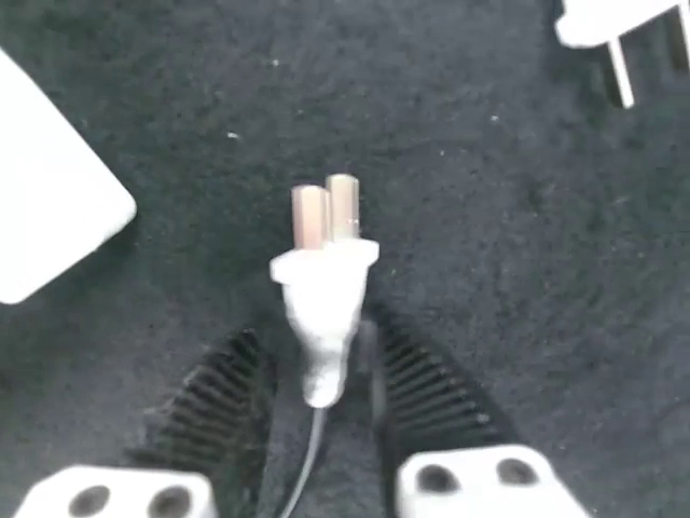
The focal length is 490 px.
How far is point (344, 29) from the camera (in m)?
0.09
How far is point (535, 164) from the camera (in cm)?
10.5
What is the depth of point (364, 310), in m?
0.12
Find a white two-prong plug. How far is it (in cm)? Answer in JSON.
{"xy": [321, 274], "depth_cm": 9.9}
